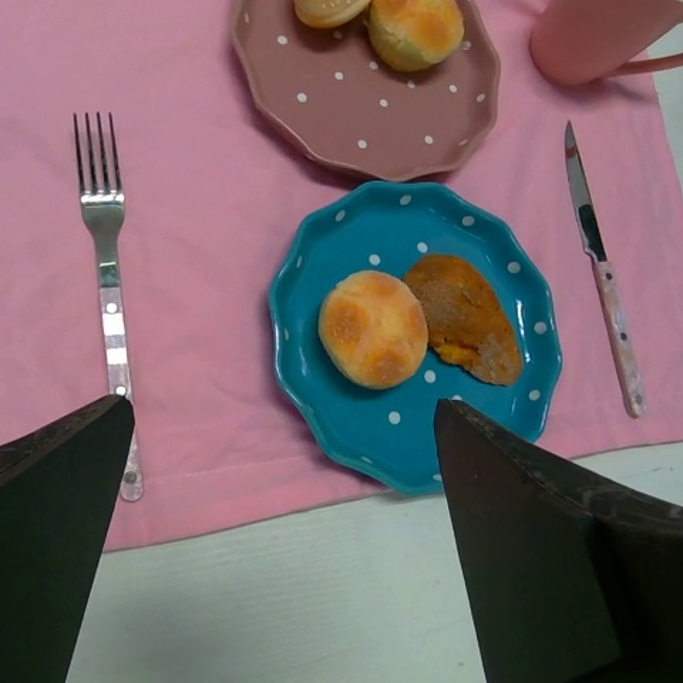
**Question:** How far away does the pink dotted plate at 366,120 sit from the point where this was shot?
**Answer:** 37.8 centimeters

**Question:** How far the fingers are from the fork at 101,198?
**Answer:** 22.8 centimeters

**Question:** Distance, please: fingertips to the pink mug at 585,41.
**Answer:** 40.6 centimeters

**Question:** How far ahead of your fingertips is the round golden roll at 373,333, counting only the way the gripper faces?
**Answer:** 11.9 centimeters

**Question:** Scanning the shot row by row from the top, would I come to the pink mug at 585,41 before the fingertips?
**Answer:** yes

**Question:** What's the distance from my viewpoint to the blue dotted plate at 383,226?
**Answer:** 36.5 centimeters

